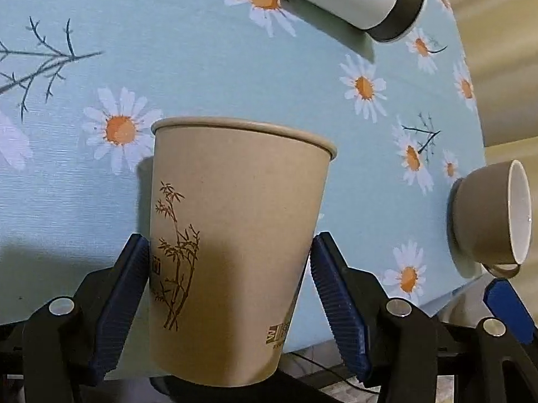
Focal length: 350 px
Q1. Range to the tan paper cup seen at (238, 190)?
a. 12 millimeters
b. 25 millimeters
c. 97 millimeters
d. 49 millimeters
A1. c.

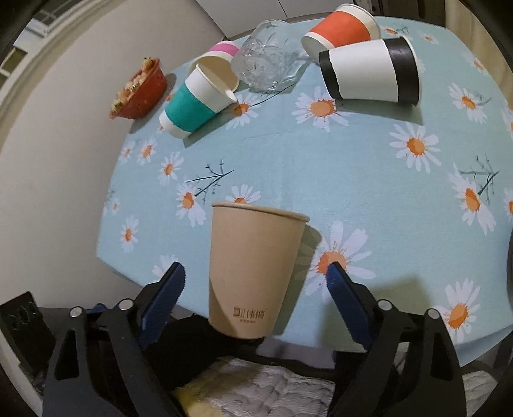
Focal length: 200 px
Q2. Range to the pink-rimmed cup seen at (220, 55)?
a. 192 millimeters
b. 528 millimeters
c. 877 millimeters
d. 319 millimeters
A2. a.

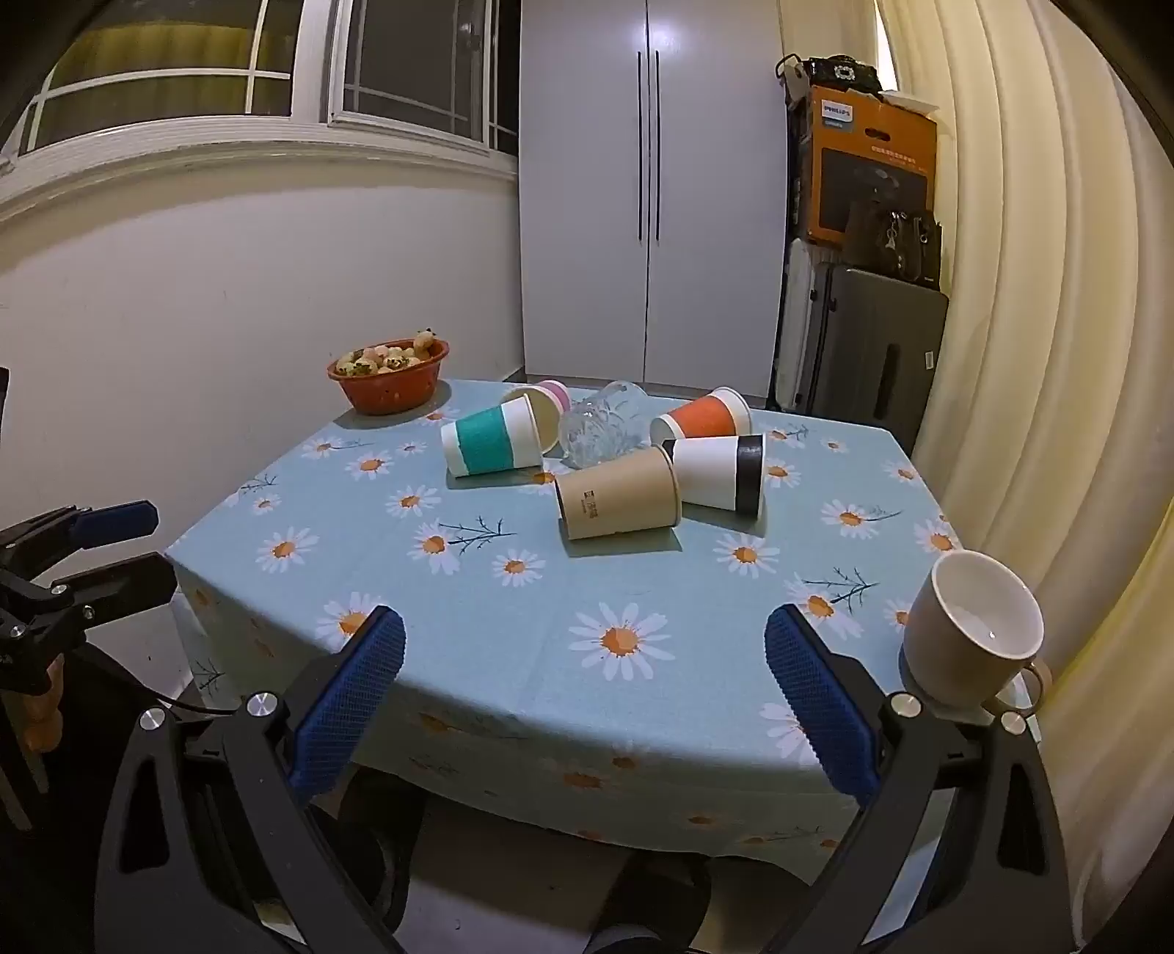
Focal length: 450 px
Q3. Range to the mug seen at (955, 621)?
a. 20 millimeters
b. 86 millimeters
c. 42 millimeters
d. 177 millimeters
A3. d.

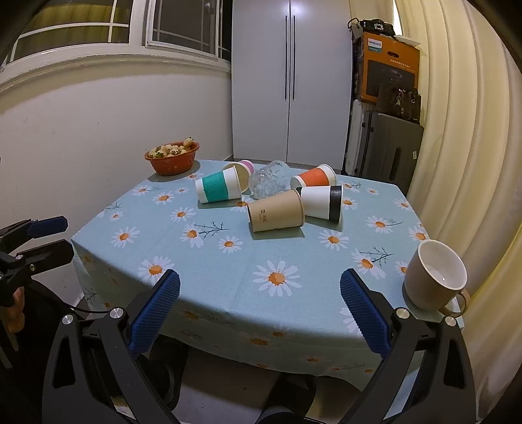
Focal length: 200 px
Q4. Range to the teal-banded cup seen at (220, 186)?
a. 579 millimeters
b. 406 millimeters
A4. b.

